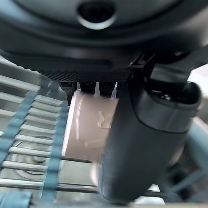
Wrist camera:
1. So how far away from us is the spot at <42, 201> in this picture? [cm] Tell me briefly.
Somewhere near 8.0 cm.
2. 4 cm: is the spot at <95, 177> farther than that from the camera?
yep
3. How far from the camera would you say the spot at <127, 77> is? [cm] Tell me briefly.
7.5 cm from the camera.
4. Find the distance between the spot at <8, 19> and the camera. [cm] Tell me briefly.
Its depth is about 4.3 cm.
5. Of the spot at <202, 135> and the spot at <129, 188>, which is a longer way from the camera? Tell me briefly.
The spot at <202, 135>.
